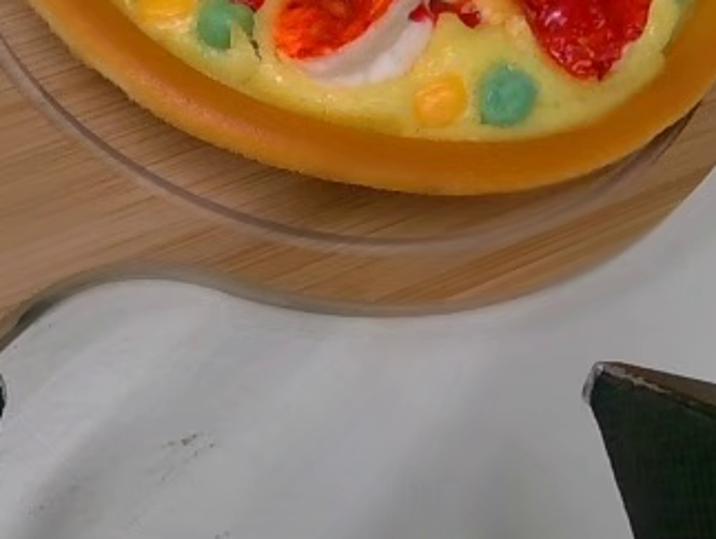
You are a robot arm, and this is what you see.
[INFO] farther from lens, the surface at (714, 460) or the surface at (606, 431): the surface at (606, 431)
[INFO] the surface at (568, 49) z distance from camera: 6.3 inches
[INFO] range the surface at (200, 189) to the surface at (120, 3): 1.4 inches
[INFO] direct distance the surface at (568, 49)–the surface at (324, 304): 2.4 inches
